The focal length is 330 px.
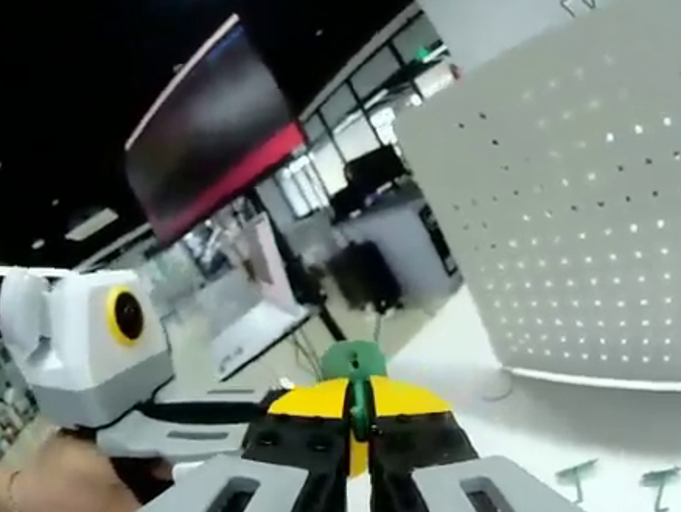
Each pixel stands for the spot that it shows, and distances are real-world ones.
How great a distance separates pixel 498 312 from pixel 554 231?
0.144 metres

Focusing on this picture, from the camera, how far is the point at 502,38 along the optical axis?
1942 millimetres

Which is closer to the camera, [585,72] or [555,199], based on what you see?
[585,72]

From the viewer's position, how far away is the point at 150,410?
4.91 inches

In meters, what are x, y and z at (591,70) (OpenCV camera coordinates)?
(0.176, -0.126, 0.153)

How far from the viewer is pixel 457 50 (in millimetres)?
2270

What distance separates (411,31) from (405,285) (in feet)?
9.657

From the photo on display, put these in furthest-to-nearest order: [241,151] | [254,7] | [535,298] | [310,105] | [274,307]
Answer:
[310,105], [254,7], [274,307], [241,151], [535,298]

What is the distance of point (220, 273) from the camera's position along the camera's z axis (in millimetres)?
4587

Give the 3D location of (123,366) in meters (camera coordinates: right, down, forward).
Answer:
(-0.094, 0.050, 0.116)

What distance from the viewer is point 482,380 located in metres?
0.424

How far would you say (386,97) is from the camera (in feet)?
13.263

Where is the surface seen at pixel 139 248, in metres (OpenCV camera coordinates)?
(-3.790, -0.062, 5.384)

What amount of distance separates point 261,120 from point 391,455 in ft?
2.095

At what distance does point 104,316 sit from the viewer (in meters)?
0.113

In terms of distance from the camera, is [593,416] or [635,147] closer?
[635,147]

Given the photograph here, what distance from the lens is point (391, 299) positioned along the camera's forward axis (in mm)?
2722

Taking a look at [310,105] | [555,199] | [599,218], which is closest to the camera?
[599,218]

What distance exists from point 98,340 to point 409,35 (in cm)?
419.8

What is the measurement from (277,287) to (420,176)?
576mm

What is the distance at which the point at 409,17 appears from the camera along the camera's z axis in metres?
3.053

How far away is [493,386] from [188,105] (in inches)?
32.23

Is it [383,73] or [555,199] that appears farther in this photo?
[383,73]
